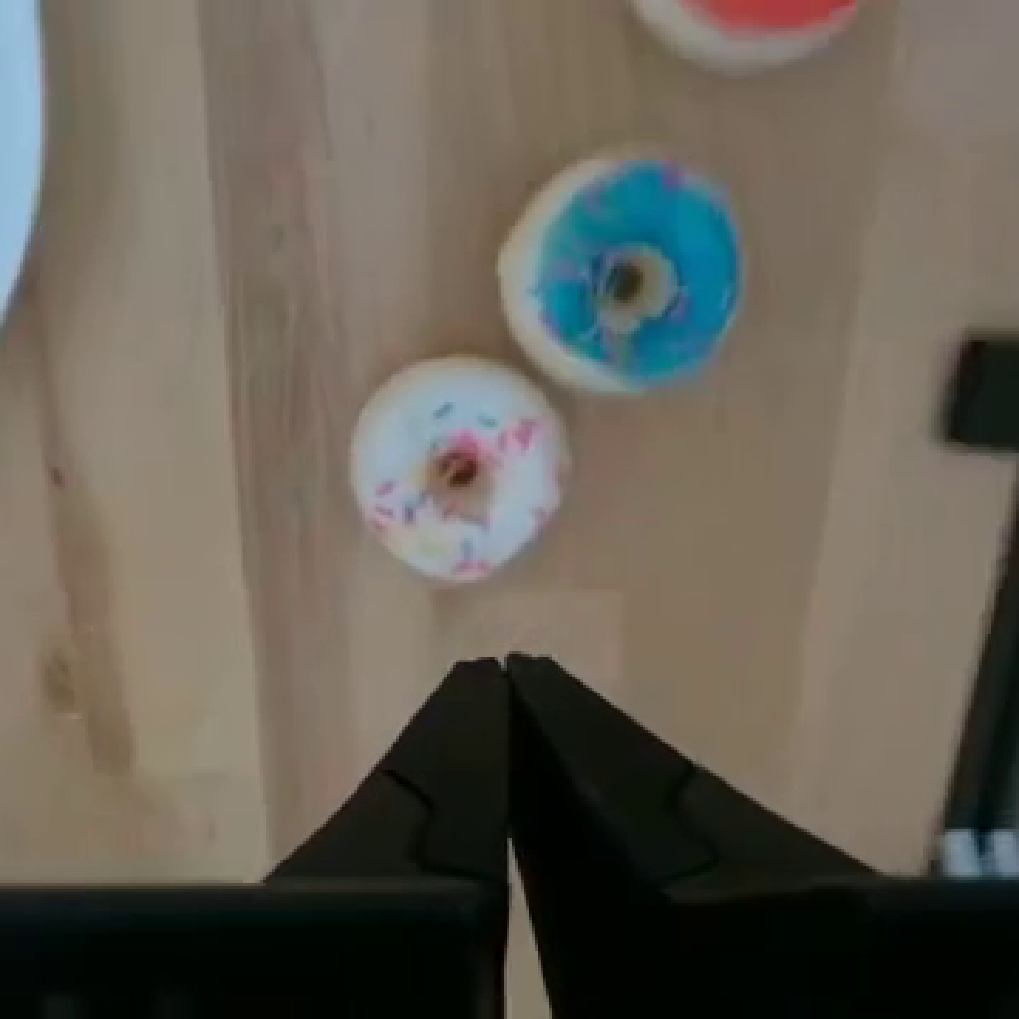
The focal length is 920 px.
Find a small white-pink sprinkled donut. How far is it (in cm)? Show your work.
Pixel: (462, 462)
Edge pixels: (381, 388), (533, 540)
Size in the image = √((533 - 381)² + (540 - 388)²) = 215 px
Physical size ≈ 4.7 cm
Depth = focal length × physical size / size in the image = 920 × 4.7 / 215 = 20.1 cm
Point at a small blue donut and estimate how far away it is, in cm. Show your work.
Pixel: (624, 250)
Edge pixels: (502, 273), (740, 273)
Size in the image = 740 - 502 = 238 px
Physical size ≈ 4.7 cm
Depth = focal length × physical size / size in the image = 920 × 4.7 / 238 = 18.2 cm
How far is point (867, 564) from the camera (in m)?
0.224
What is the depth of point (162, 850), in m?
0.266
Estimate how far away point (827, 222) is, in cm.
19.5
